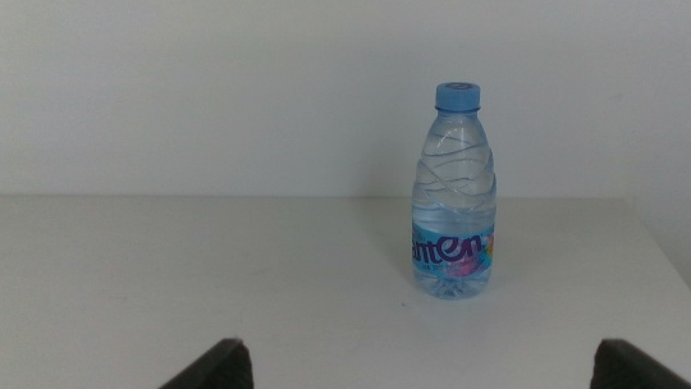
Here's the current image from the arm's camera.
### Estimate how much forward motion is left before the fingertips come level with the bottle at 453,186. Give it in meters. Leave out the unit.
0.307

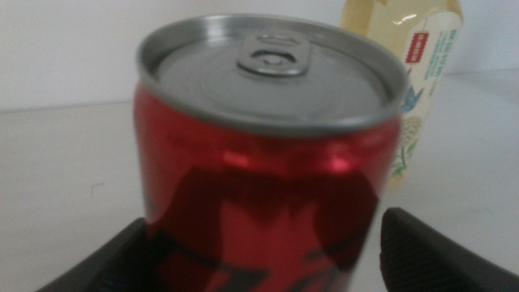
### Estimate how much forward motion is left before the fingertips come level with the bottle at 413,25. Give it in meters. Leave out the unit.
0.116

